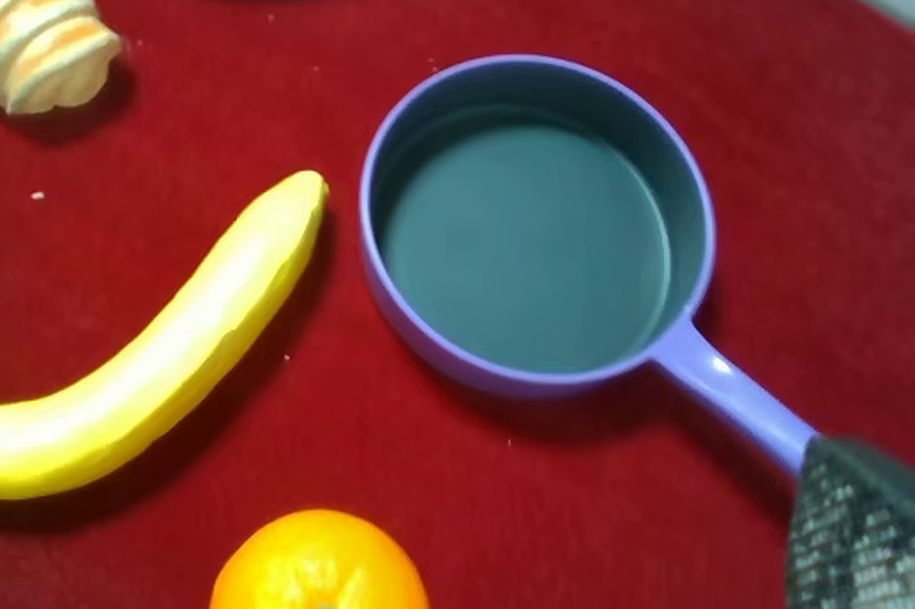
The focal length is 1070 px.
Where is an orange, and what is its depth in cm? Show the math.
Position in the image: (320, 593)
Endpoints: (212, 591), (424, 591)
Apparent span = 424 − 212 = 212 px
Physical span ≈ 6.9 cm
Distance = focal length × physical span / apparent span = 1070 × 6.9 / 212 = 34.8 cm
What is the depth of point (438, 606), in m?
0.408
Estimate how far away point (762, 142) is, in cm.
50.1
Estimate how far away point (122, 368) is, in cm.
39.4
